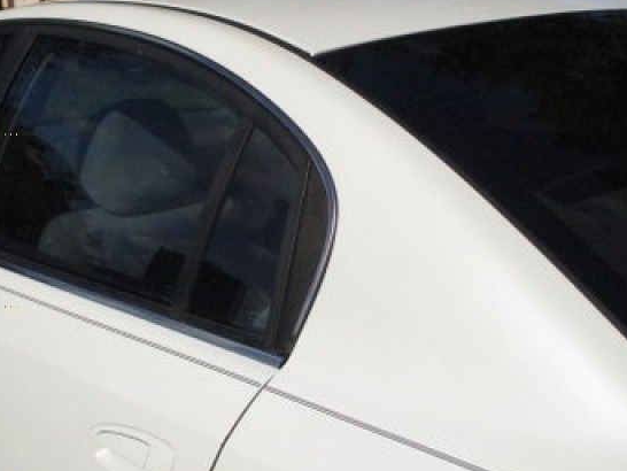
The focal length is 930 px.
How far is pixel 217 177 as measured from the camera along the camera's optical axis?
167cm

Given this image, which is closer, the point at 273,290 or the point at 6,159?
the point at 273,290

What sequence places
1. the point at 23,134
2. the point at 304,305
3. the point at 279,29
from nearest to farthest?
the point at 304,305 < the point at 279,29 < the point at 23,134

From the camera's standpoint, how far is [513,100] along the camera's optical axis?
1.59m

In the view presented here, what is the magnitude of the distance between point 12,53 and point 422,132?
4.02 ft

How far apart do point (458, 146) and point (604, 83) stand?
0.44 metres

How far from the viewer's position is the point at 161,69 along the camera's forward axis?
72.4 inches

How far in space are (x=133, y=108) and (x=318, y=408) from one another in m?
0.97

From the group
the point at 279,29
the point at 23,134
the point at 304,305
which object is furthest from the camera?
the point at 23,134

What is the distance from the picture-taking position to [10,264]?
203 centimetres

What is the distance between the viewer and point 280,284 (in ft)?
4.83

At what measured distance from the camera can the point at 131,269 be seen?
70.5 inches

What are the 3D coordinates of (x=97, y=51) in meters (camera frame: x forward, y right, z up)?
(2.03, -0.47, 0.40)

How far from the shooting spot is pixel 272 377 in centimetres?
140

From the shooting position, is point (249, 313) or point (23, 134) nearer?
point (249, 313)

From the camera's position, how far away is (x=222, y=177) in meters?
1.64

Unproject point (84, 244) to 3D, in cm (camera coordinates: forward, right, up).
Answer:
(195, -47, -2)

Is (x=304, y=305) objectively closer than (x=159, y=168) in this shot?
Yes

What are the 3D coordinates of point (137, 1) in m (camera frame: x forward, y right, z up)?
(2.12, -0.40, 0.53)

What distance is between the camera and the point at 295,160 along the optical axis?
1.50 metres

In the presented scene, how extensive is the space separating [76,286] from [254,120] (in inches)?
21.4

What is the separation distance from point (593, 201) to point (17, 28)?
1.51 meters

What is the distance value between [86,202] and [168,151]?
243 millimetres
